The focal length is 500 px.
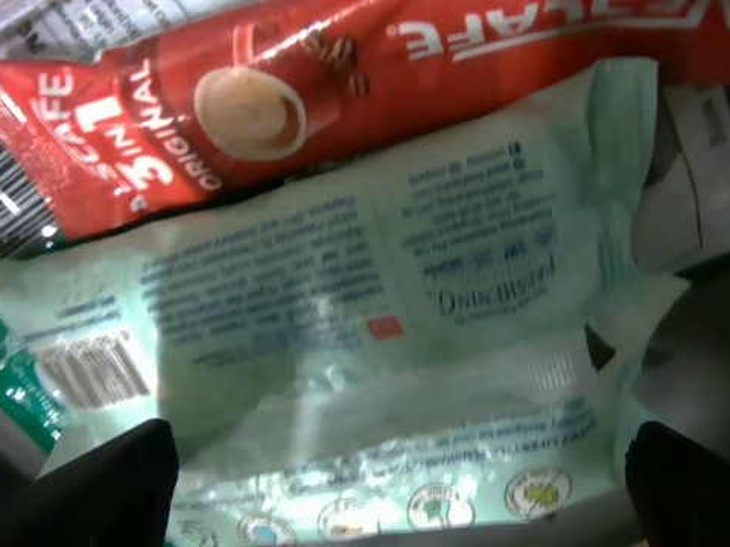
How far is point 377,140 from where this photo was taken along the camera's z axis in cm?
8.2

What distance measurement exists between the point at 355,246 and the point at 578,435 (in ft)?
0.171

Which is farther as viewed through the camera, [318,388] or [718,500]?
[318,388]

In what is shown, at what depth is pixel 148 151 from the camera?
0.084 meters

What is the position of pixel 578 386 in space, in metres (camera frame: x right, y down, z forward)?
(0.037, 0.020, 0.082)

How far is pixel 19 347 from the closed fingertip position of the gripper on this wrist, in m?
0.090

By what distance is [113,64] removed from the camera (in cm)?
8.0

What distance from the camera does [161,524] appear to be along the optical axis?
9.7cm

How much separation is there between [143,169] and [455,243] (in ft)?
0.180

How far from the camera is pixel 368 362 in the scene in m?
0.087

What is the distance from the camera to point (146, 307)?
9.0 centimetres

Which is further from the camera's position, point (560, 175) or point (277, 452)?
point (277, 452)

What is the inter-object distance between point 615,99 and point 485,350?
0.045 m

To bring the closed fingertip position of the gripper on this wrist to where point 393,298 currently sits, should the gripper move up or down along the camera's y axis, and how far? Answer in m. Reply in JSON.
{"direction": "up", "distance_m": 0.030}

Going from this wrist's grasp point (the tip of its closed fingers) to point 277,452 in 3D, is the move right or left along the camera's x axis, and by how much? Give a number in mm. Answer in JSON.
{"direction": "left", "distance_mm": 22}

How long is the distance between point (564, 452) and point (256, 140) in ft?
0.250

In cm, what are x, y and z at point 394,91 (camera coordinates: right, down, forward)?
(0.5, -2.8, 7.7)

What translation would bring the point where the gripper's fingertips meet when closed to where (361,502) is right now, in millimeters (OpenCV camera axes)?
(-6, 10, 0)

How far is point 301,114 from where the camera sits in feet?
0.257

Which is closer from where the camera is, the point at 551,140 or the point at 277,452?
the point at 551,140

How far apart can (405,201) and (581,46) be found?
35 millimetres

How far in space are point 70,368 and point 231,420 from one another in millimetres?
32

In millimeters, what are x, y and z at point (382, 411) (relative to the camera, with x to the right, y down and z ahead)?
(3, 25, 89)

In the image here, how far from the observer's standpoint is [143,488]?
9.0 cm

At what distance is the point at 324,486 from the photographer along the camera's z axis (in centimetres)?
9.5
